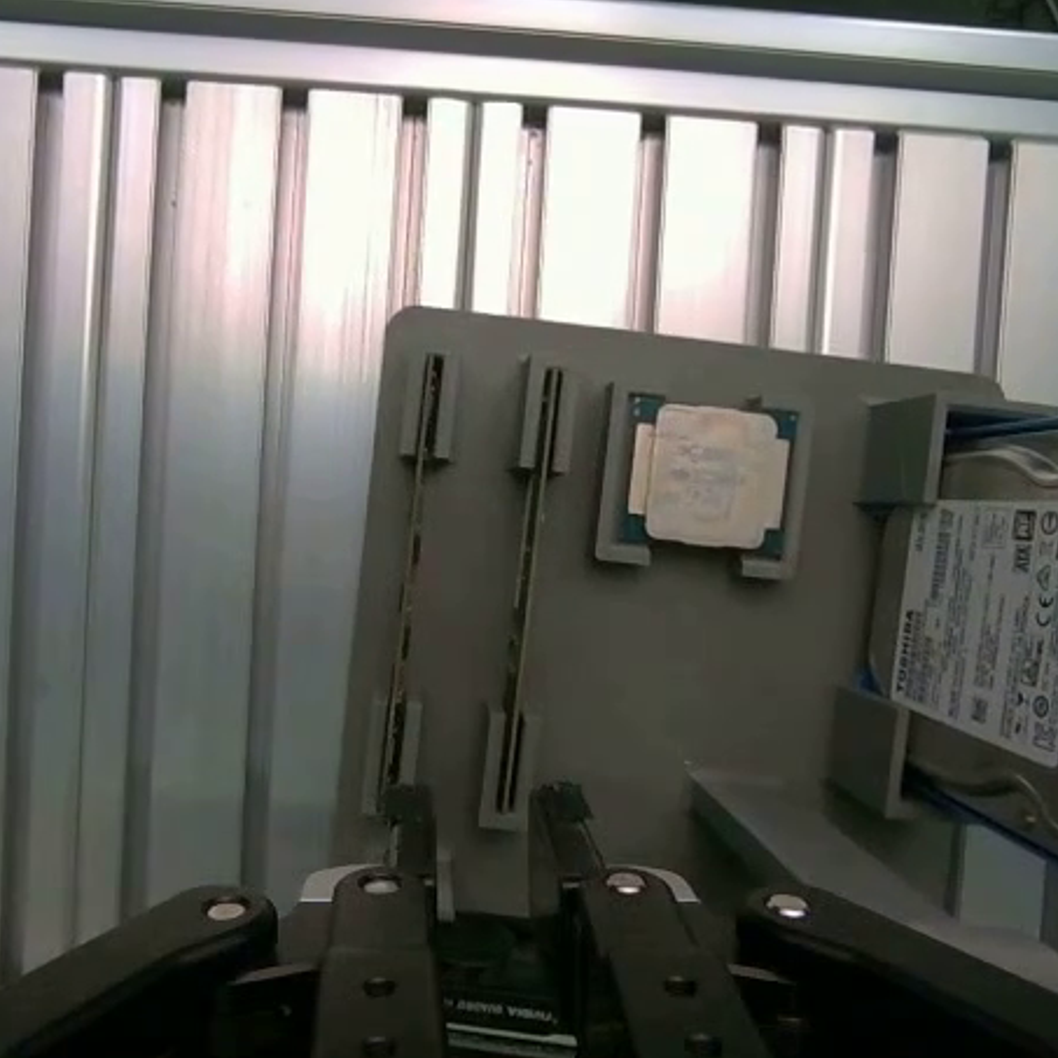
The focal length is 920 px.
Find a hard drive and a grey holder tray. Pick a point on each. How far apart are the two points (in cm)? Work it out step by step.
Hard drive: at (1000, 631), depth ≈ 23.4 cm
Grey holder tray: at (678, 699), depth ≈ 30.2 cm
Gap across the image ≈ 7.2 cm
Depth gap = 30.2 − 23.4 = 6.8 cm
Distance = √(gap across the image² + depth gap²) = √(7.2² + 6.8²) = 9.9 cm
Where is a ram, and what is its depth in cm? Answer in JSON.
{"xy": [517, 585], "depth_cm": 29.8}
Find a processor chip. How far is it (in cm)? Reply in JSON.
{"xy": [711, 477], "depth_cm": 28.8}
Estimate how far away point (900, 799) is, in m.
0.270
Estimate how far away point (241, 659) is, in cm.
30.3
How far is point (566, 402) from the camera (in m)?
0.281
